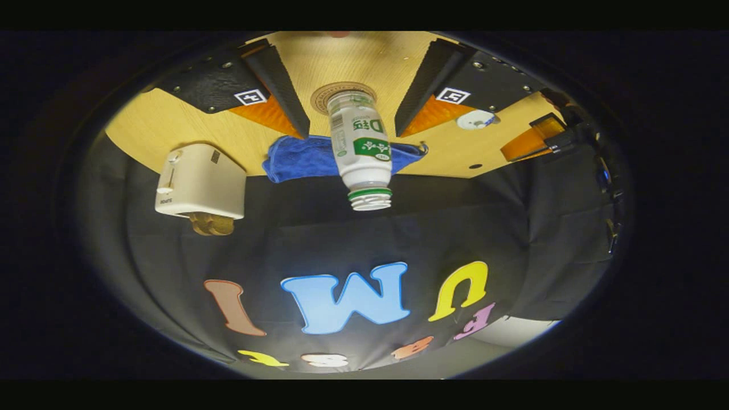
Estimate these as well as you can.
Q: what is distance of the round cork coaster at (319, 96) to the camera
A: about 206 mm
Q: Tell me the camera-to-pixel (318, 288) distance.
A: about 377 mm
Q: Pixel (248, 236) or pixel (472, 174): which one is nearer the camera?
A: pixel (248, 236)
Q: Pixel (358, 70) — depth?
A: about 167 mm
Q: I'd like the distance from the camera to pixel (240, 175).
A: about 363 mm
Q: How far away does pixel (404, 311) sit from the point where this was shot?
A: about 399 mm
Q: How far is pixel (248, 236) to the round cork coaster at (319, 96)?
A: about 432 mm
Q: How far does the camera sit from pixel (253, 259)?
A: about 358 mm
